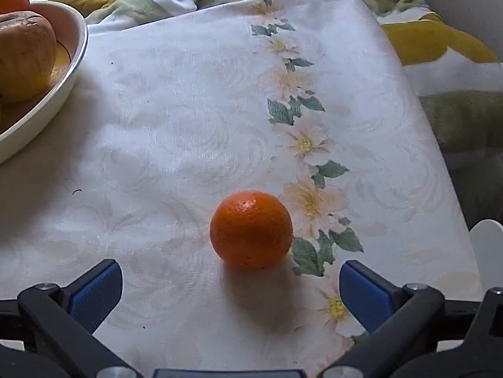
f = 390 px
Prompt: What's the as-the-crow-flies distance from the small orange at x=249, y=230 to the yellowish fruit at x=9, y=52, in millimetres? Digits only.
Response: 179

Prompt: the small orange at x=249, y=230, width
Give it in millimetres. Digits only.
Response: 36

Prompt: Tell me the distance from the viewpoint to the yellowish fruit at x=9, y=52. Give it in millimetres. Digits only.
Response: 202

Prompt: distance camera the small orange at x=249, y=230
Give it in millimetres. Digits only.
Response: 162

